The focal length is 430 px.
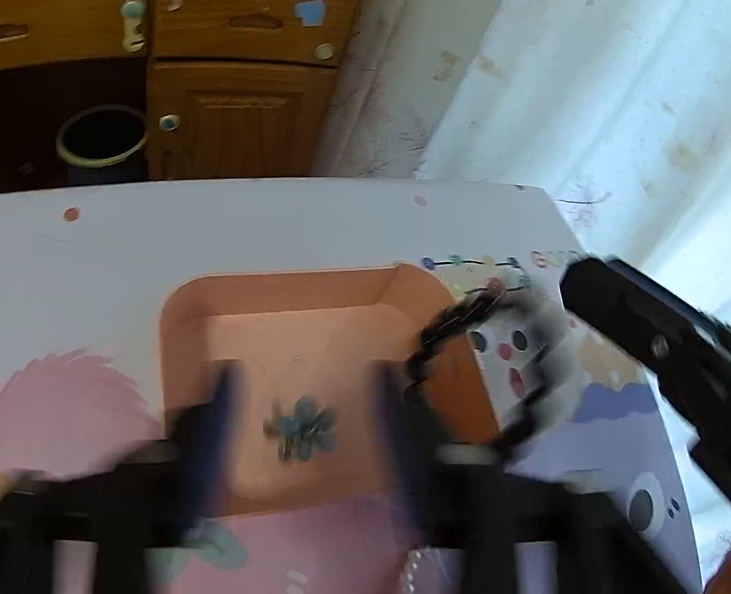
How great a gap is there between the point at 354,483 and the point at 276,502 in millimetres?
47

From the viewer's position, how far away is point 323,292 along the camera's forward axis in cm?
26.9

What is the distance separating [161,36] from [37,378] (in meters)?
0.579

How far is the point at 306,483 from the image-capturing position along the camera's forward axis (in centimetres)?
22.6

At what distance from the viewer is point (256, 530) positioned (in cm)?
20.4

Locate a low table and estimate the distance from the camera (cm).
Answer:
(136, 240), 26.6 cm

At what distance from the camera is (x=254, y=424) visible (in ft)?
0.763

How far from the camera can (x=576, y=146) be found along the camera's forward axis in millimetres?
434

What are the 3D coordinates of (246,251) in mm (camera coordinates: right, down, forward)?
(-84, -32, 295)

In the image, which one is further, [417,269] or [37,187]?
[37,187]

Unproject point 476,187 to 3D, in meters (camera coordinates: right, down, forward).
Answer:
(0.119, -0.112, 0.430)

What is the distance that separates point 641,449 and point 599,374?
0.091 metres

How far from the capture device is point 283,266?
299 mm

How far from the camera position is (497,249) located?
38.9 cm

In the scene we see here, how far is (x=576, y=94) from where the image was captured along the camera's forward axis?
0.407m

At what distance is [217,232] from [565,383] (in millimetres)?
307

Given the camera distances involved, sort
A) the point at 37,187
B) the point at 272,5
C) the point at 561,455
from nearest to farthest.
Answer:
the point at 561,455 → the point at 272,5 → the point at 37,187

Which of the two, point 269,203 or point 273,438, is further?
point 269,203

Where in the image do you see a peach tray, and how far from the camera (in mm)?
[192, 309], 231 mm
